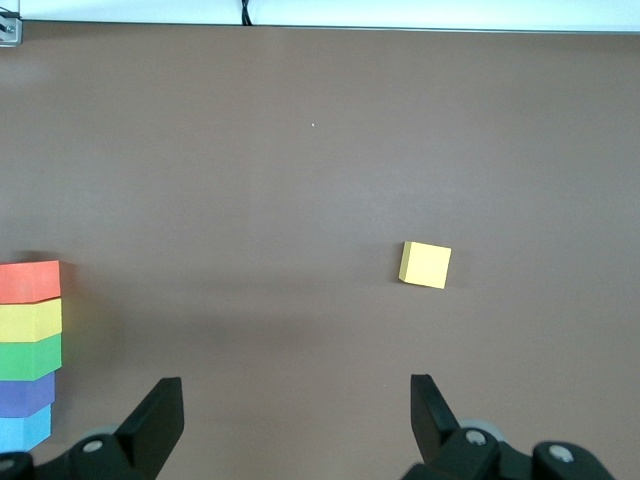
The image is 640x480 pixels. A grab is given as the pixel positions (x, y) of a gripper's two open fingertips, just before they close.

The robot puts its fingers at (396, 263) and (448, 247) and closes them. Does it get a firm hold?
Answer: Yes

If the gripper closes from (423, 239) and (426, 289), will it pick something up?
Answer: Yes

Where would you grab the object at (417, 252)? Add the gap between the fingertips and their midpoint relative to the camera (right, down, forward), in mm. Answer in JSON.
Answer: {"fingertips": [[398, 251], [447, 274]], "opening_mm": 86, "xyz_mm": [159, 34, 611]}

